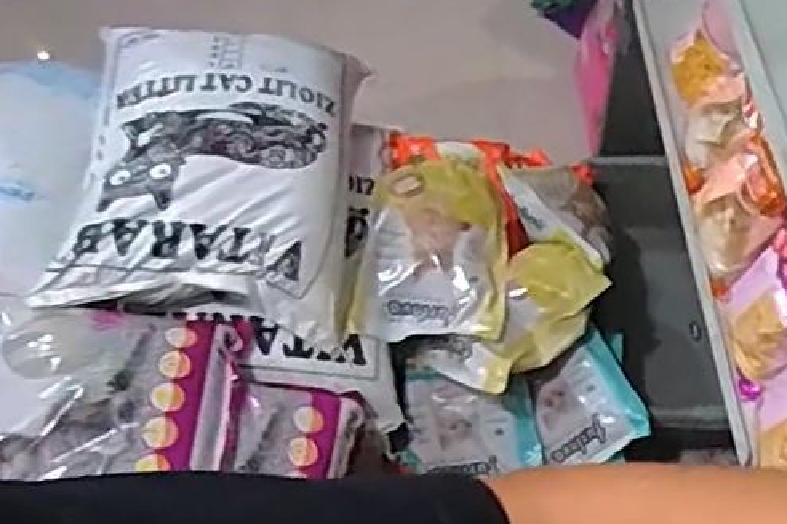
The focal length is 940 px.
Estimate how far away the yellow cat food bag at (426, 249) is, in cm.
134.8
